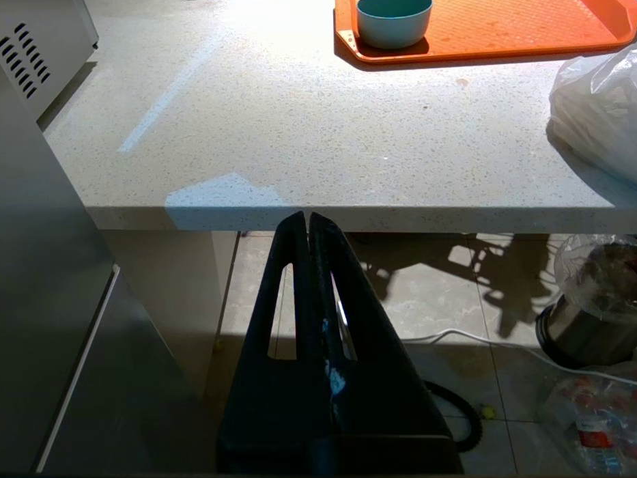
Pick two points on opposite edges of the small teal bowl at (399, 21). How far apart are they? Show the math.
True size ≈ 9.9 cm
Edge pixels: (358, 21), (428, 21)
Apparent size = 428 − 358 = 70 px
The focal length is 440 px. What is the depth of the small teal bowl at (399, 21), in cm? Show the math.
Distance from the camera = focal length × true size / apparent size = 440 × 9.9 / 70 = 62.2 cm
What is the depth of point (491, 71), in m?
0.595
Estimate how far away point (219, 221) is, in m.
0.492
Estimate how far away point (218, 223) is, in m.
0.496
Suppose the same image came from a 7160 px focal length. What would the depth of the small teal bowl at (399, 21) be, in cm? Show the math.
Distance from the camera = focal length × true size / apparent size = 7160 × 9.9 / 70 = 1012.6 cm
